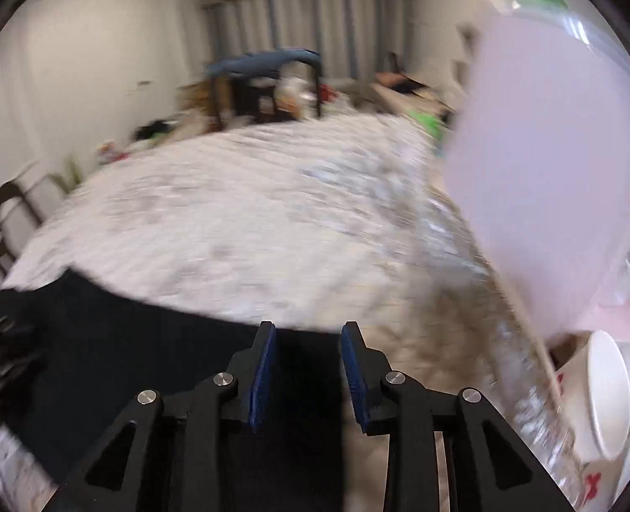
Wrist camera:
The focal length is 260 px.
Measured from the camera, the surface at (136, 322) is 16.3 cm away.
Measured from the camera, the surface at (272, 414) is 12.3 cm away.
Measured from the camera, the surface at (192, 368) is 13.9 cm away.
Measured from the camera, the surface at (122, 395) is 12.0 cm away.
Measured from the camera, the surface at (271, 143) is 39.1 cm away.
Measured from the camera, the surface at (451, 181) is 12.5 cm away.
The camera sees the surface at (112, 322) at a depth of 16.2 cm.
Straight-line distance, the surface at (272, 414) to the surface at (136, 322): 12.9 cm.
